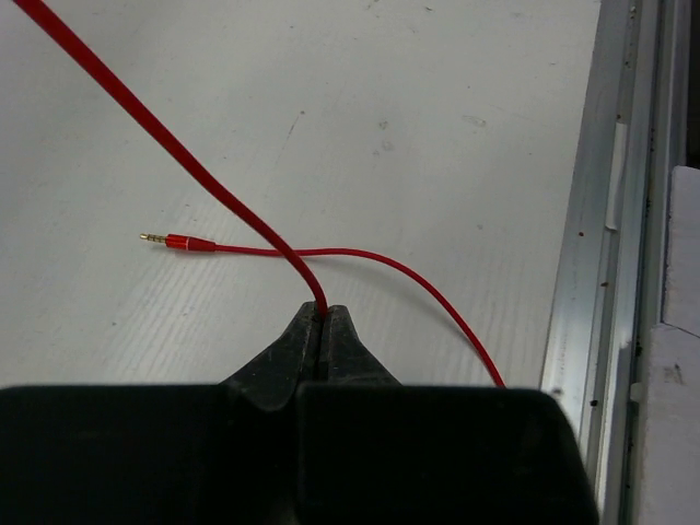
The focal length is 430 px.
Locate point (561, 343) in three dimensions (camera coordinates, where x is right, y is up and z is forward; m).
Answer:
(0.100, -0.035, 0.195)

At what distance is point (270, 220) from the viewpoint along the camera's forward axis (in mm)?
225

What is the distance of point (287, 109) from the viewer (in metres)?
0.253

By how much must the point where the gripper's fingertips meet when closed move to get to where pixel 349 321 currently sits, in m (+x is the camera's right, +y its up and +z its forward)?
(0.008, 0.001, -0.022)

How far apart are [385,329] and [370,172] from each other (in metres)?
0.087

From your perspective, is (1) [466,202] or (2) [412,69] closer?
(1) [466,202]

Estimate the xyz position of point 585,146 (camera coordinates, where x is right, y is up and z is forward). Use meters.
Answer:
(0.136, 0.067, 0.238)

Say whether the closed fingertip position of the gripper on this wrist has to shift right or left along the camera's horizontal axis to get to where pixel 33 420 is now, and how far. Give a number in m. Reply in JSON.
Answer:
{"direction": "left", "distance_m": 0.019}

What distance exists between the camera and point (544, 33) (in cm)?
26.8

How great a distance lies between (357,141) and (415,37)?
8.9cm

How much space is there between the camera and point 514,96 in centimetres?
25.0

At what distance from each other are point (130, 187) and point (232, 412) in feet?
0.756

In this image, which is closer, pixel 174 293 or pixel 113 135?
pixel 174 293

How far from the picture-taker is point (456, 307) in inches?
7.98

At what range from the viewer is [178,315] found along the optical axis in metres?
0.207

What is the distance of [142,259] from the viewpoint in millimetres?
219

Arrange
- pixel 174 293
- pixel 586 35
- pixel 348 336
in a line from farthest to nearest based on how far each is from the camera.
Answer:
pixel 586 35 > pixel 174 293 > pixel 348 336

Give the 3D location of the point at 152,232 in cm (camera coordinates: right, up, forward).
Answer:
(-10.0, 1.8, 22.5)

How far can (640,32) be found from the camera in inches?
11.09

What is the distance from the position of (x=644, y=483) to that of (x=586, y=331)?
0.207 ft

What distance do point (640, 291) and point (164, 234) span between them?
24.1 centimetres

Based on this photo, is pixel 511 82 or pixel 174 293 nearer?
pixel 174 293

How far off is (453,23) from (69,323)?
11.17 inches

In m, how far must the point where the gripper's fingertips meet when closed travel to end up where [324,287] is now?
0.060

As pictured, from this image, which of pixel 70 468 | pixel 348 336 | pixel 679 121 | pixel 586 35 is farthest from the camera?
pixel 586 35

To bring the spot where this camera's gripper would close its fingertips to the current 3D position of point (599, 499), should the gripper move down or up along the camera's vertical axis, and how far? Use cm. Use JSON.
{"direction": "down", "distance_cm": 7.6}

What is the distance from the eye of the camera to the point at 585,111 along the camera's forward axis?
24.8 centimetres
